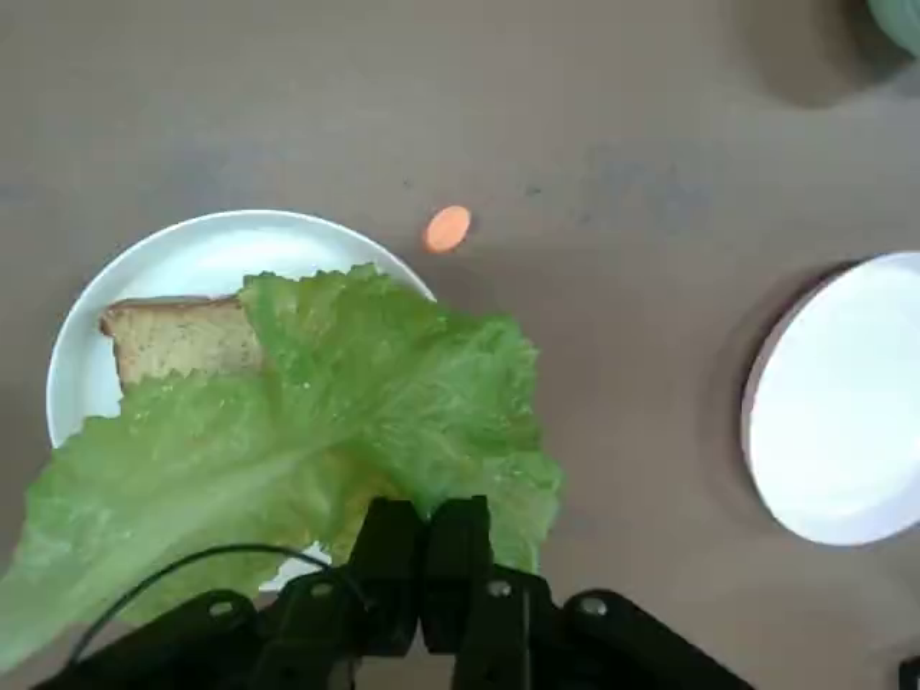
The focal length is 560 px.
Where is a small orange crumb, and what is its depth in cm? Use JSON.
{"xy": [449, 229], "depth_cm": 27.2}
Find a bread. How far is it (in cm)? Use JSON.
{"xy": [164, 334], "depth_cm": 23.6}
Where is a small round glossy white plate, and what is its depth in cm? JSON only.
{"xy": [831, 396], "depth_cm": 33.9}
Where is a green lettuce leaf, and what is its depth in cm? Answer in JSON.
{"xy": [282, 463], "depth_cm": 14.6}
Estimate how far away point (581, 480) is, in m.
0.323
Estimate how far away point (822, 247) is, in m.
0.321
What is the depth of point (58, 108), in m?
0.230
